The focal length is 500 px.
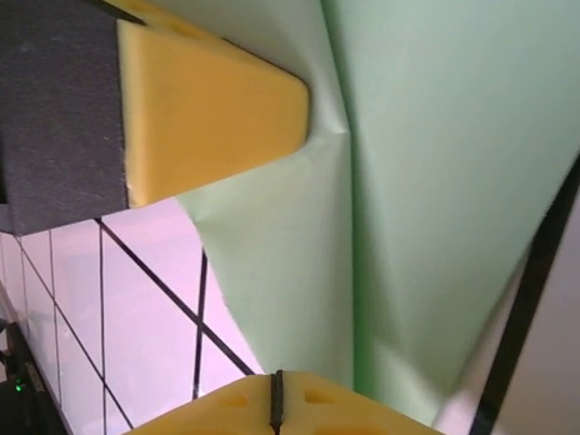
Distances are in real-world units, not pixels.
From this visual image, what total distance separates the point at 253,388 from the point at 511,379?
0.04 m

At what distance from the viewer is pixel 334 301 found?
11.0 centimetres

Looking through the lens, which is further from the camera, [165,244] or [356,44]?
[165,244]

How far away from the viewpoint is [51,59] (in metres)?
0.09

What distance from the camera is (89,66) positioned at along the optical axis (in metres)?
0.09

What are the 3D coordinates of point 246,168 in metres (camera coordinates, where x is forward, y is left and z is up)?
(0.103, 0.009, 0.010)

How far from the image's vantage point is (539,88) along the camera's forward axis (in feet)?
0.25

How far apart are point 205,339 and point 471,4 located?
0.440ft

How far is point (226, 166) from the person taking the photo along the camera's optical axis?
0.10m

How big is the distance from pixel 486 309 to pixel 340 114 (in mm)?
49

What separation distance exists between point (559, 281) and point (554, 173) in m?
0.02

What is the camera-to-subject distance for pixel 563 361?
0.08m

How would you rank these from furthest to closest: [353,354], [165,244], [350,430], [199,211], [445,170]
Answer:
[165,244] → [199,211] → [353,354] → [445,170] → [350,430]

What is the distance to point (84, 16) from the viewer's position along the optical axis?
8.4cm

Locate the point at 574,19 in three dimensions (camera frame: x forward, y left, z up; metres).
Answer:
(0.072, -0.041, 0.028)

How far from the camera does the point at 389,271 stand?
0.10 metres

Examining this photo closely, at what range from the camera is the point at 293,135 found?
10.7cm

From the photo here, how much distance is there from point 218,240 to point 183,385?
3.27 inches

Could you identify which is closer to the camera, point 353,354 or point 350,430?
point 350,430

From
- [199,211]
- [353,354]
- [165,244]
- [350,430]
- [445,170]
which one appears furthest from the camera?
[165,244]

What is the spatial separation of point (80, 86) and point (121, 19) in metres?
0.01

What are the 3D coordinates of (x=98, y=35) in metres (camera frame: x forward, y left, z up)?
(0.085, 0.034, 0.032)

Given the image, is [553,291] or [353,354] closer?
[553,291]
